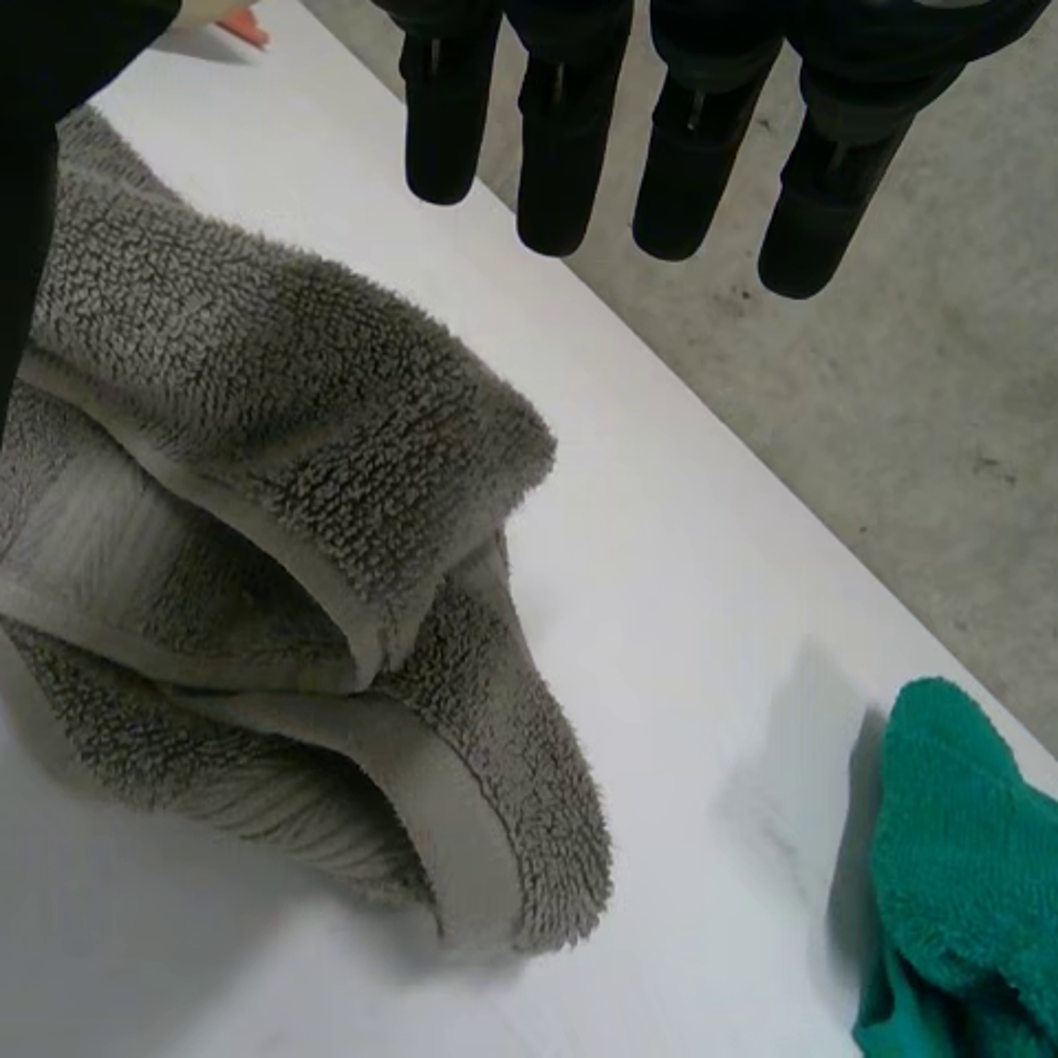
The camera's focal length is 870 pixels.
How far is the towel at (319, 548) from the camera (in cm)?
18.6
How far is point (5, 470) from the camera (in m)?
0.21
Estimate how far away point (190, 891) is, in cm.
18.2
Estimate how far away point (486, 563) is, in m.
0.22
